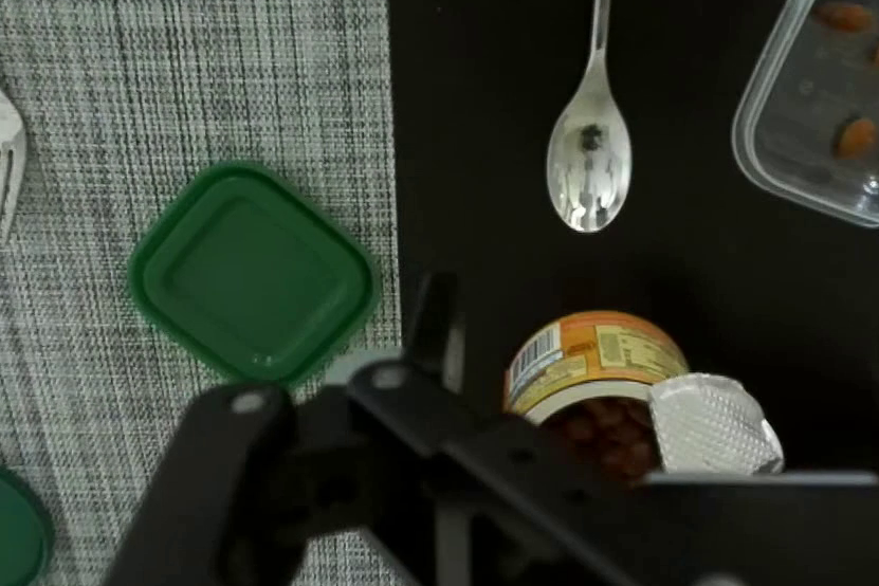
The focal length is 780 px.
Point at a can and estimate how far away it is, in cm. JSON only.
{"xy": [598, 354], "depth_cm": 29.7}
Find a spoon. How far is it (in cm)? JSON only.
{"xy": [588, 141], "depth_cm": 30.8}
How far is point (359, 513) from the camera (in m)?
0.12
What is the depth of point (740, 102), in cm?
30.8
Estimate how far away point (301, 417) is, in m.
0.11
